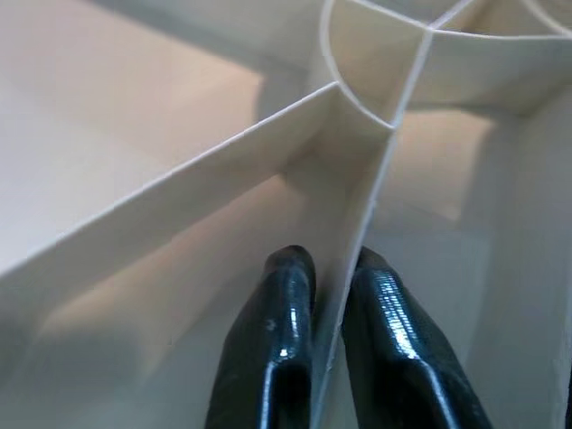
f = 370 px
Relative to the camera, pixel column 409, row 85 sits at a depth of 10.4 cm.
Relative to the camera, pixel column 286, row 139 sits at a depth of 10.2 cm.
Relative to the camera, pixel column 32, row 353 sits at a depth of 9.3 cm.
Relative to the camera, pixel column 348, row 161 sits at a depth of 10.9 cm.
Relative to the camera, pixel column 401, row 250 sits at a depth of 10.9 cm.
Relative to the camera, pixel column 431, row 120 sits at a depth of 12.4 cm.
